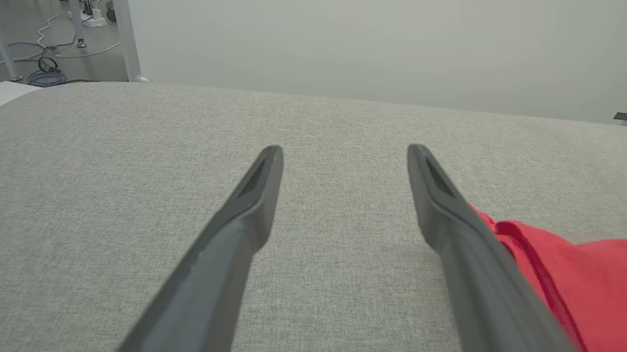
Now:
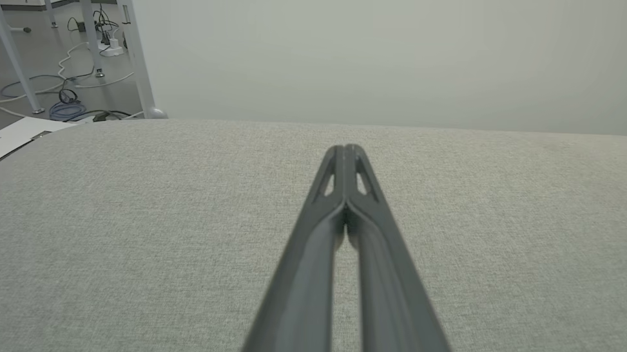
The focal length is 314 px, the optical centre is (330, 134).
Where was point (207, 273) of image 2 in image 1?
[199, 220]
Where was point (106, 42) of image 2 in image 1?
[88, 12]
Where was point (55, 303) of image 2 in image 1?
[45, 243]
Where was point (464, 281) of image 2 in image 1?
hidden
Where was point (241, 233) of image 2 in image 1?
[233, 186]
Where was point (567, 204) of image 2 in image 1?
[544, 176]
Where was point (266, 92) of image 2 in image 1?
[256, 66]
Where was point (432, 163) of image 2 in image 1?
[419, 134]
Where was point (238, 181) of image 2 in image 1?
[230, 141]
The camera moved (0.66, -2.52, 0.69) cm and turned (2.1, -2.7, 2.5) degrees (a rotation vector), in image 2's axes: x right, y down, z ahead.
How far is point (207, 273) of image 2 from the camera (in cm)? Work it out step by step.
Same point in image 1: (199, 220)
Lens distortion: small
Without the rotation = (199, 220) rotated by (-2.1, 2.7, -2.5) degrees = (219, 236)
Disparity in y = 236 - 273 = -37 px
Pixels from centre = 236 - 134 = 102 px
Depth = (focal length * move down - pixels from centre * move ahead) / disparity = (314 * (-2.52) - 102 * 0.69) / (-37) = (-791.28 - 70.38) / (-37) = -861.66 / (-37) = 23.3 cm
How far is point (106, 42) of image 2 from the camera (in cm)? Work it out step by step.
Same point in image 1: (88, 12)
Lens distortion: too large to triangulate
Depth ≈ 169.7 cm
